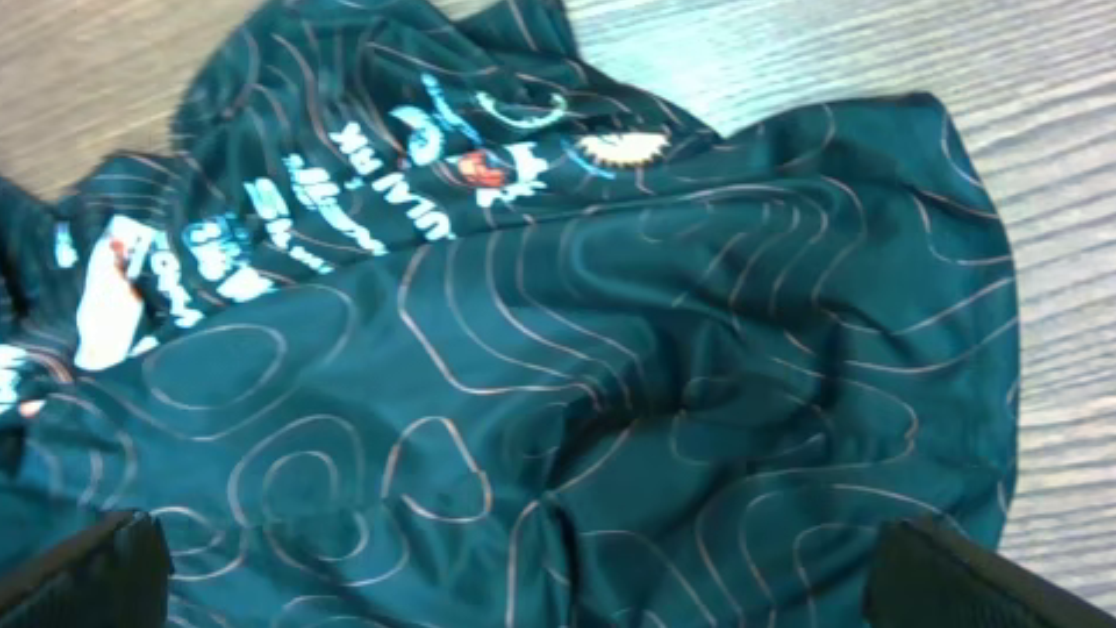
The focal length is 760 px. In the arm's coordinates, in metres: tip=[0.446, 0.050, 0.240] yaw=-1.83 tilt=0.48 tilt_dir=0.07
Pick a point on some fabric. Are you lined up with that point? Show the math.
Fabric: at (519, 359)
Going straight down, the gripper lands at: (610, 372)
Offset right in the image ≈ -0.040 m
Offset up in the image ≈ 0.005 m
Image right, in the arm's axes = (cos(yaw), sin(yaw)) = (cos(-1.83), sin(-1.83)) = (-0.256, -0.967)
Image up, in the arm's axes = (-sin(yaw), cos(yaw)) = (0.967, -0.256)
Move = offset right * image right + offset up * image up = -0.040 * (-0.256, -0.967) + 0.005 * (0.967, -0.256) = (0.015, 0.037) m
Goal = tip + move = (0.446, 0.050) + (0.015, 0.037) = (0.461, 0.087) m
Length of the move = sqrt(0.015^2 + 0.037^2) = 0.040 m
Lined up (within 0.02 m)? 0.040 >= 0.02, so no
